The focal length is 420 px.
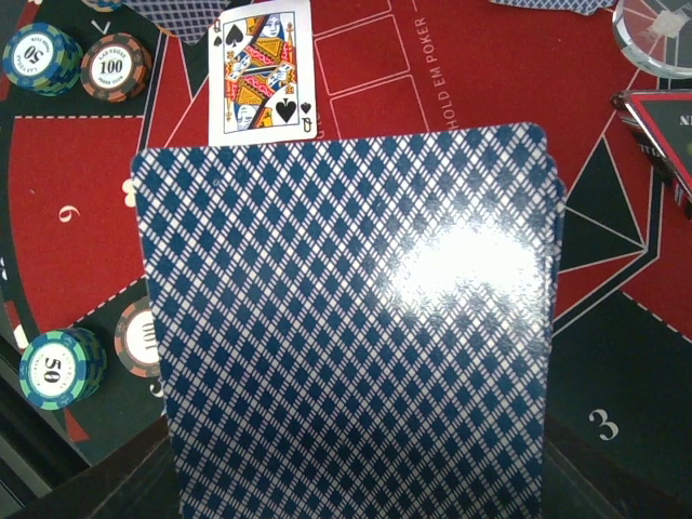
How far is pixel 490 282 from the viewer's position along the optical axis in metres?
0.062

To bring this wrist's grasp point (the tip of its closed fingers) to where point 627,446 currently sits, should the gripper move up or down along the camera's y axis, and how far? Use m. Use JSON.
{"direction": "down", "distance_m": 0.050}

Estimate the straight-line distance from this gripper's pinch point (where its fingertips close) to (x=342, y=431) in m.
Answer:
0.030

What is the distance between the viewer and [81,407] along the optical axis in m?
0.230

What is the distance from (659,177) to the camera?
198 millimetres

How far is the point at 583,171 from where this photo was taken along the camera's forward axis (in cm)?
20.4

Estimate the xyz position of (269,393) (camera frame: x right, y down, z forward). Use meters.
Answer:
(-0.011, 0.020, 0.065)

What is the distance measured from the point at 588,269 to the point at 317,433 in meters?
0.179

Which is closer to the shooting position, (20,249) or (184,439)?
(184,439)

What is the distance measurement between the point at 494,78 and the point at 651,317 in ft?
0.452

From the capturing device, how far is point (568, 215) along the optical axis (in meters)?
0.203

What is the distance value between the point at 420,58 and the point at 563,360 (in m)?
0.168

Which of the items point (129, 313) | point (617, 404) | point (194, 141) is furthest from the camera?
point (194, 141)

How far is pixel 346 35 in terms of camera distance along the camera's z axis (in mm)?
232

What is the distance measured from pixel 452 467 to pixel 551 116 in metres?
0.198

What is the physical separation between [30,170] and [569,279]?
0.308 meters

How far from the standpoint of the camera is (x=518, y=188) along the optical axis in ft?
0.197

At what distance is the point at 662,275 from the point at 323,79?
194 millimetres

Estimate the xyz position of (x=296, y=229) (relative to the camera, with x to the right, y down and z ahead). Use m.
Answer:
(-0.007, -0.005, 0.063)

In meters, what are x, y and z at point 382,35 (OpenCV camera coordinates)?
(0.022, -0.123, 0.228)

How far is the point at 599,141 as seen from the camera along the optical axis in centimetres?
20.5

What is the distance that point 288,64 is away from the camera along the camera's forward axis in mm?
232

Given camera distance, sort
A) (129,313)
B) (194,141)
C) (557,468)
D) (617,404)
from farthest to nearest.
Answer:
(194,141) > (129,313) > (617,404) > (557,468)

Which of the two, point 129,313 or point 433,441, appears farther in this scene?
point 129,313

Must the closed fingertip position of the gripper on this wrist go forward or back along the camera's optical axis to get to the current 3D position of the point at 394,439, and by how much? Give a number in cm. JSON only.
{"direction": "back", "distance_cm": 2.8}

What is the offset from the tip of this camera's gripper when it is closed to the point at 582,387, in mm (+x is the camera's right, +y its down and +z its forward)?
(108, 25, 97)

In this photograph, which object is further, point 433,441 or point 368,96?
point 368,96
